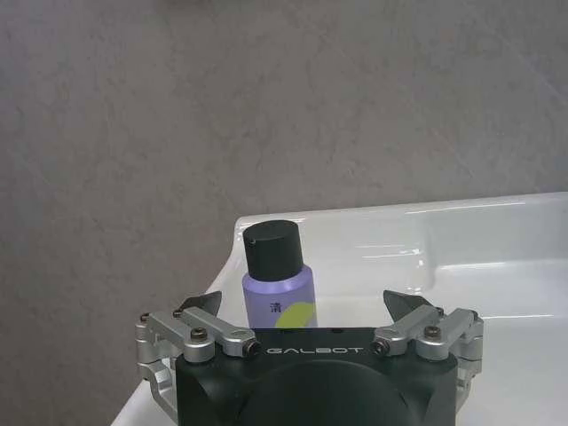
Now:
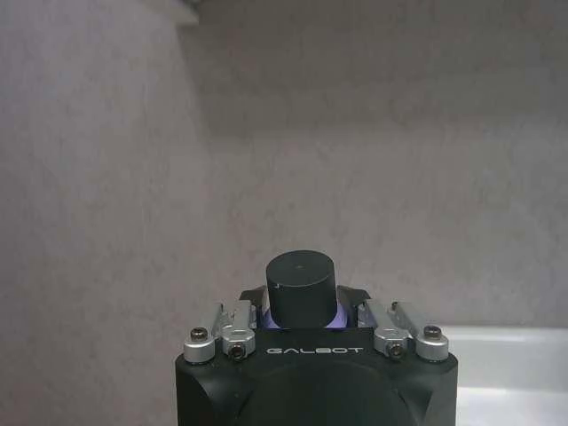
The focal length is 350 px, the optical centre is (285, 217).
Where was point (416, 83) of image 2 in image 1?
out of view
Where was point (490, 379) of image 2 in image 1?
[488, 251]
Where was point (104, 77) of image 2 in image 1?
out of view
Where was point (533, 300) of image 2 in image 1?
[533, 162]
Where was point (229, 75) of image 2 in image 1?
out of view
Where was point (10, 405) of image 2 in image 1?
[1, 336]
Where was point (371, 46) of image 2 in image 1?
out of view
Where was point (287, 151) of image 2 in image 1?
[249, 16]
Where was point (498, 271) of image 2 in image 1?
[492, 132]
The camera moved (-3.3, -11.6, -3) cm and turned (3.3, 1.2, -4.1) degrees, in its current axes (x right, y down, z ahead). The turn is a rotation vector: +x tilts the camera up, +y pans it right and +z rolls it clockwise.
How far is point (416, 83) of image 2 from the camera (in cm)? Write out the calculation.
Match in image 1: out of view, so can't triangulate
Depth by eye ≈ 37.1 cm
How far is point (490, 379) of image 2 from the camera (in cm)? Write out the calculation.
Match in image 1: (488, 251)
Lens distortion: small
Without the rotation = (488, 251) rotated by (-3.3, -1.2, 4.1) degrees = (476, 285)
Parallax in y = 285 − 379 = -94 px
Pixels from centre = 285 − 217 = 68 px
Depth = (focal length × move down − pixels from centre × move ahead) ÷ parallax = (350 × (-11.6) − 68 × (-3)) ÷ (-94) = (-4060 − (-204)) ÷ (-94) = -3856 ÷ (-94) = 41.0 cm
